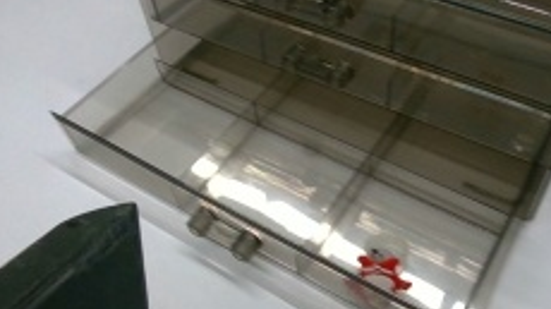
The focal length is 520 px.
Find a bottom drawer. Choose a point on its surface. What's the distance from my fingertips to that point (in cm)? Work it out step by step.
Where the fingertips would meet: at (385, 219), depth ≈ 11.2 cm
Bottom drawer: at (338, 190), depth ≈ 26.5 cm
Forward = object depth − fingertip depth = 26.5 − 11.2 = 15.3 cm
Right of the fingertips ≈ -1.1 cm
Down from the fingertips ≈ -0.6 cm
Distance = √(forward² + right² + down²) = √(15.3² + (-1.1)² + (-0.6)²) = 15.4 cm
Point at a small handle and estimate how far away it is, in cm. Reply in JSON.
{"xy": [329, 8], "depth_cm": 22.3}
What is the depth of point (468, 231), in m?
0.249
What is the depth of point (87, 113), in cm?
27.5
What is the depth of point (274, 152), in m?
0.281
